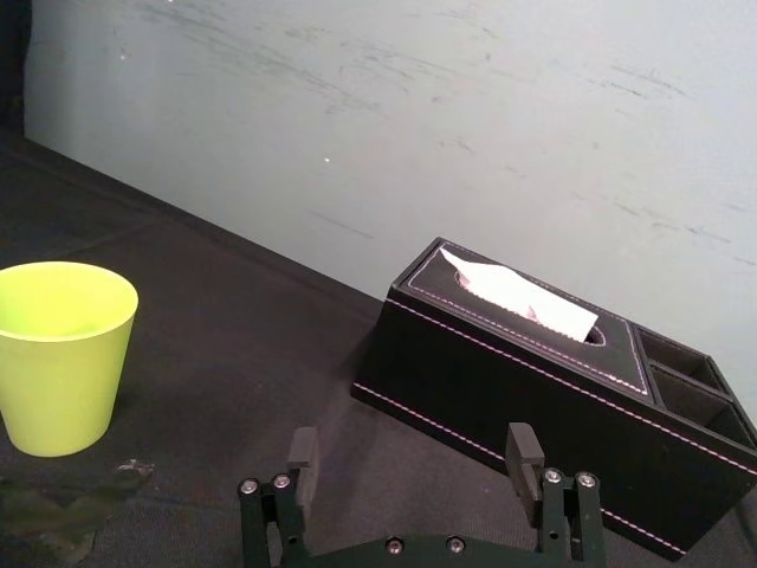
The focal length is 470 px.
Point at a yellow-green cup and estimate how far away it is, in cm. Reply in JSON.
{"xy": [59, 356], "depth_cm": 19.3}
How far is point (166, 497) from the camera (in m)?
0.231
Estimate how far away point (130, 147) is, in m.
0.833
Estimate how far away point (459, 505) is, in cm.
28.3
